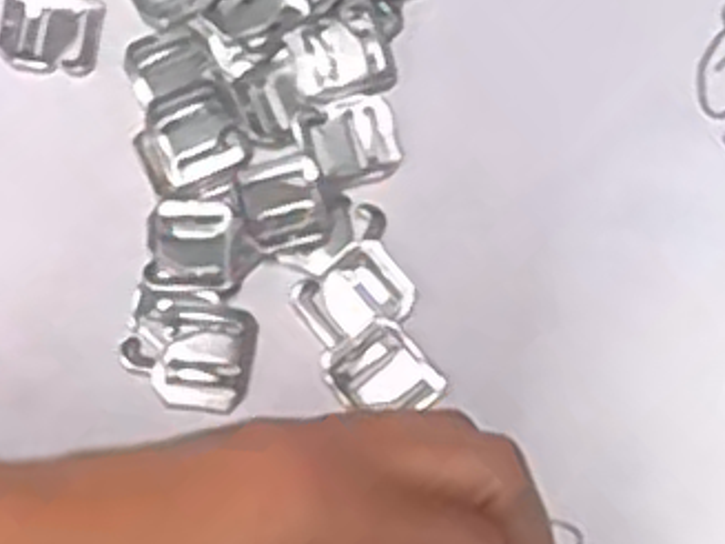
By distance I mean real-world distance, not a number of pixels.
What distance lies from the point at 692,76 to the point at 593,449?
143 millimetres

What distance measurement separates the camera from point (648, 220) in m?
0.429

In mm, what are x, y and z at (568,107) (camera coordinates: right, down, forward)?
(73, -58, 445)

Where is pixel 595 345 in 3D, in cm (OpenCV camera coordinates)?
(7.7, 2.5, 41.1)

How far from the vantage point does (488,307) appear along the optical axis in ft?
1.363

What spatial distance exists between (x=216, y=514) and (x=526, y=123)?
24.1 centimetres

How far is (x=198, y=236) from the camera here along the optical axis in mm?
417

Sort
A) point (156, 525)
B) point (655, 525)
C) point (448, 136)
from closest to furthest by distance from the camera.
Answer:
point (156, 525) < point (655, 525) < point (448, 136)

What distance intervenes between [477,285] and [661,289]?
62 millimetres

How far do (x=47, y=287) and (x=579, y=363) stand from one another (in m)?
0.178

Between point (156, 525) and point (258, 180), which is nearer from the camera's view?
point (156, 525)

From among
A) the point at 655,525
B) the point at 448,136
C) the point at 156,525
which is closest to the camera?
the point at 156,525

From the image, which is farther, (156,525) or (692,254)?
(692,254)

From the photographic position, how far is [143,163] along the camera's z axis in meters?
0.429

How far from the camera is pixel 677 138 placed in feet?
1.445

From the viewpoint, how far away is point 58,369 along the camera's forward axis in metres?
0.403

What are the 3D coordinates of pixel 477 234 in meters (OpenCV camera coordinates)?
(0.039, -0.013, 0.427)

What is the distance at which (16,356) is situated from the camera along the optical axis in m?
0.403

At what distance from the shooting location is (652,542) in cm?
39.0

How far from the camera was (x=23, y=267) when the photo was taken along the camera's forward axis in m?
0.412

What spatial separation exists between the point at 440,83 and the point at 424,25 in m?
0.023

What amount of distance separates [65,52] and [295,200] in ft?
0.339
